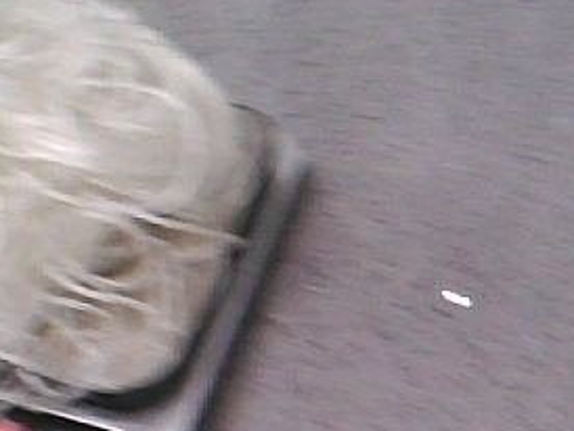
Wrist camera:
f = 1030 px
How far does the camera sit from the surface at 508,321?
38.3 cm
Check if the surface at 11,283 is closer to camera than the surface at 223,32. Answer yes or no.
Yes
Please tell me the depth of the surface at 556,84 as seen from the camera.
48.3 cm
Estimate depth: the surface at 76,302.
32.9 cm
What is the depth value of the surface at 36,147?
31.5 cm
